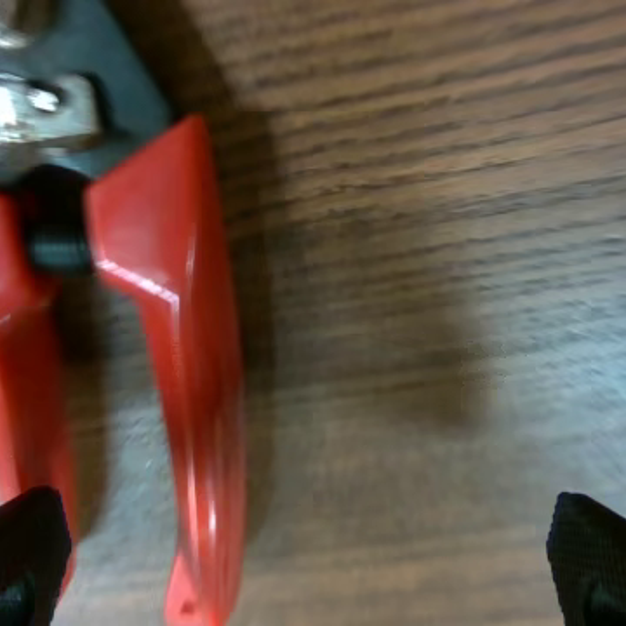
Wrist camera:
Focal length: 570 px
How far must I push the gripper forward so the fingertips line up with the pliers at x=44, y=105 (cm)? 1.0 centimetres
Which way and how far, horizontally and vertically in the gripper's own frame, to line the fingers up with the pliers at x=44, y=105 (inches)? 1.4 inches to the left and 2.6 inches up
